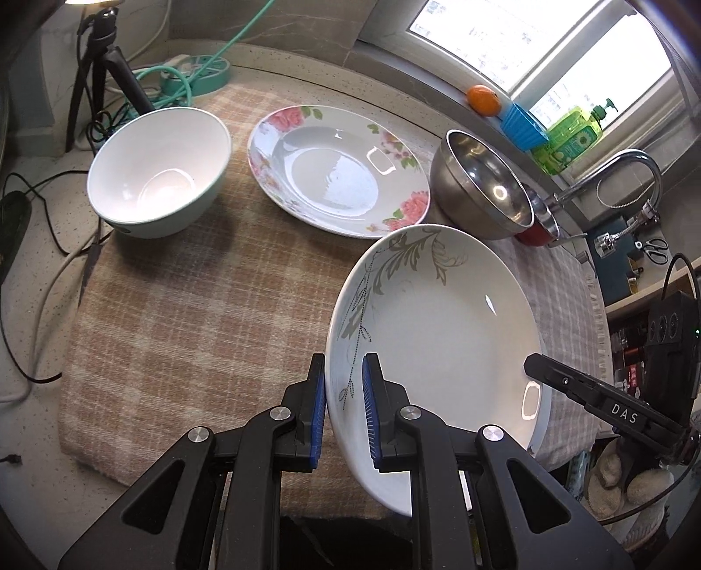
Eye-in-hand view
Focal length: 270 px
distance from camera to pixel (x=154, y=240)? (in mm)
The depth is 169 mm.
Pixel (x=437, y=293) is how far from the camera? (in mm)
It's 179 mm away.
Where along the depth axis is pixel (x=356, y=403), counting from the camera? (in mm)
The depth is 129 mm.
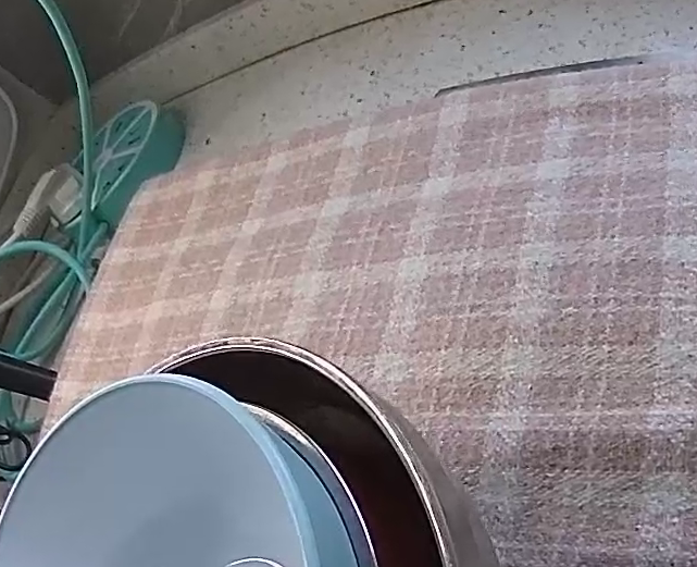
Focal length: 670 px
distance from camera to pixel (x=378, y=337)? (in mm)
The depth is 236 mm.
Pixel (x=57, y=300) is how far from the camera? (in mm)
It's 437 mm away.
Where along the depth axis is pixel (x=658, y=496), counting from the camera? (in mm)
The depth is 154 mm.
